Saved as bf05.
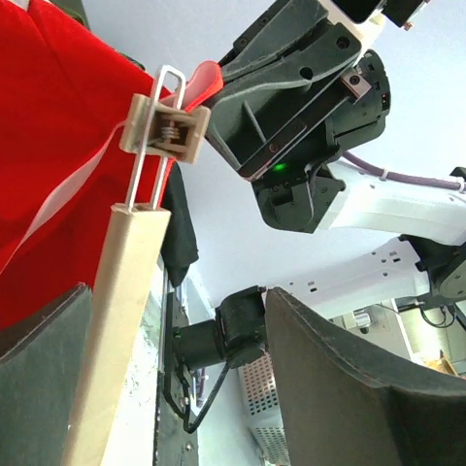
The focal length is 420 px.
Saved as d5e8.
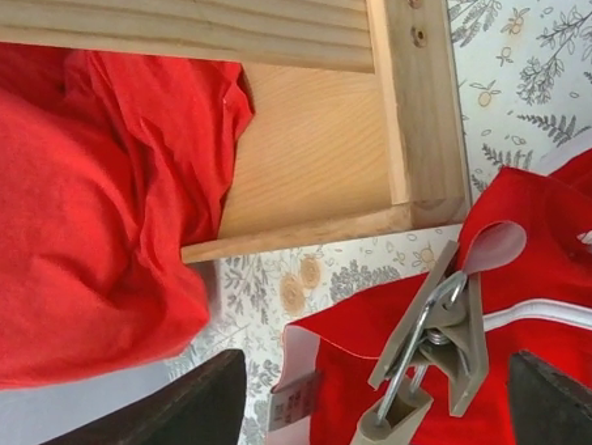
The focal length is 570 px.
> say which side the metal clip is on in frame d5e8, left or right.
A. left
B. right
B
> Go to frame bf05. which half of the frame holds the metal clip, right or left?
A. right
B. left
B
